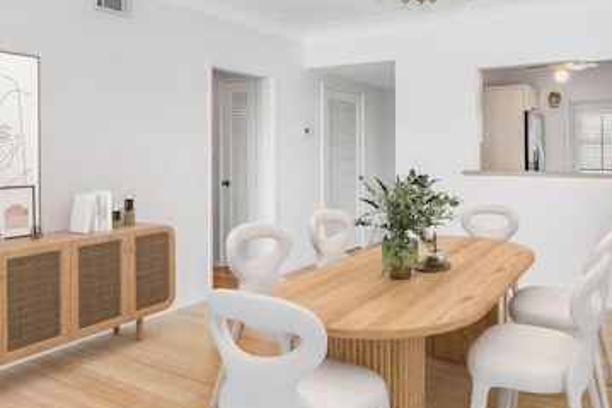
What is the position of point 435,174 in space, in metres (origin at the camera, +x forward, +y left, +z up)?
(5.01, -1.20, 0.27)

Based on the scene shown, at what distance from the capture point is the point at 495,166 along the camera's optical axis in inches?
250

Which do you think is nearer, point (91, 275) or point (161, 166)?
point (91, 275)

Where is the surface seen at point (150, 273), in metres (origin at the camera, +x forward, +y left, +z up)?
(3.76, 1.00, -0.44)

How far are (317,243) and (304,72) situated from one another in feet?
10.1

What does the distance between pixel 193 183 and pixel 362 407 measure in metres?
3.09

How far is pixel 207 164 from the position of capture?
4.63m

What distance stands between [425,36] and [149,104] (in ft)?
8.27

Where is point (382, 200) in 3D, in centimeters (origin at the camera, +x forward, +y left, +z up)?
(236, -33, 2)

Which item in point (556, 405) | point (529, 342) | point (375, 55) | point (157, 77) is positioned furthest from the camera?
point (375, 55)

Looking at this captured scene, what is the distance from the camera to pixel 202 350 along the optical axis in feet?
11.9

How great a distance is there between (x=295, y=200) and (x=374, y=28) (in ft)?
6.22

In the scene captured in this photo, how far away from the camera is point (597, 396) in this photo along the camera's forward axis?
2.30 m

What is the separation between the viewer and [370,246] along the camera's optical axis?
303 centimetres

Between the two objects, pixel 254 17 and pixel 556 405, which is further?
pixel 254 17

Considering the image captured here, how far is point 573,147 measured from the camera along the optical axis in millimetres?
6842

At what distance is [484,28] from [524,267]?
2.81 m

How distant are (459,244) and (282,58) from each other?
304cm

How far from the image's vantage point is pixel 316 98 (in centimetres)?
594

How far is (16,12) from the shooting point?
3.30 metres

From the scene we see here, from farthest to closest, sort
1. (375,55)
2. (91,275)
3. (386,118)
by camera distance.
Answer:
(386,118)
(375,55)
(91,275)

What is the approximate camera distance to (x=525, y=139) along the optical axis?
6.25 m

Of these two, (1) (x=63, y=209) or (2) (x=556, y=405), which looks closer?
(2) (x=556, y=405)
